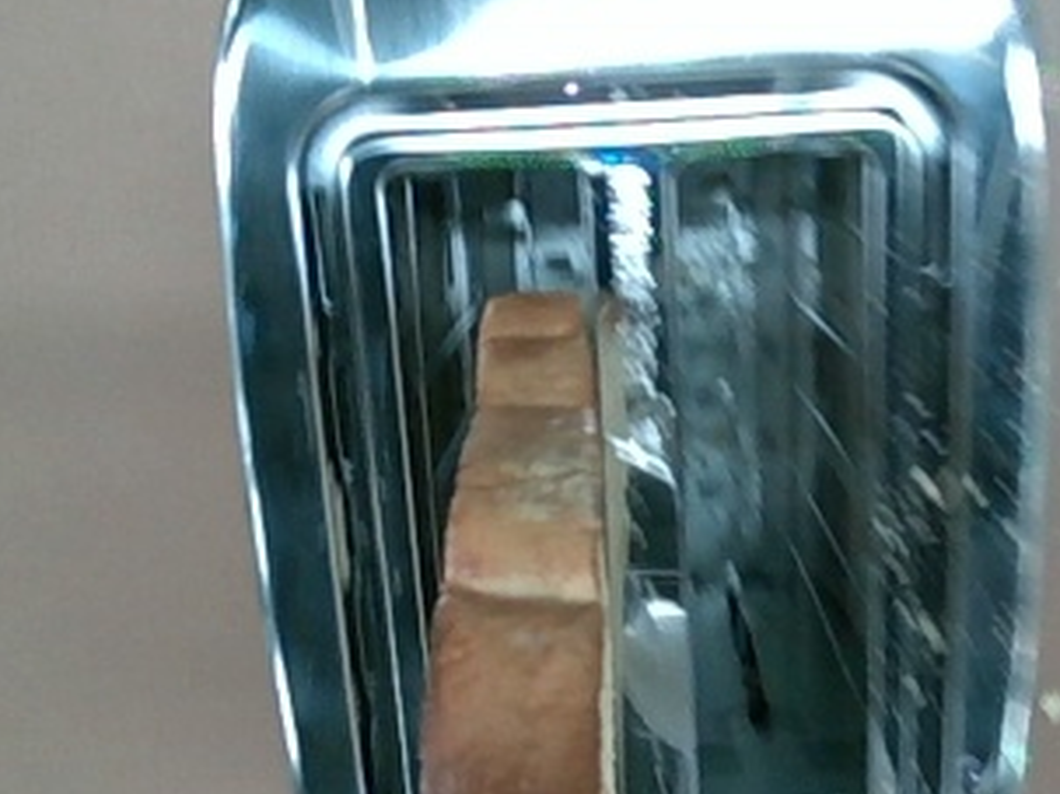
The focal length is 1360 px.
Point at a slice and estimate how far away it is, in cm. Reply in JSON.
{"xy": [526, 680], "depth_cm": 14.3}
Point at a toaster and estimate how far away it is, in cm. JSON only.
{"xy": [281, 327], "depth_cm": 24.6}
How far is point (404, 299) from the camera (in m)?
0.248
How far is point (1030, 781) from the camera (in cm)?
47.0
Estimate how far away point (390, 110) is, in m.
0.233
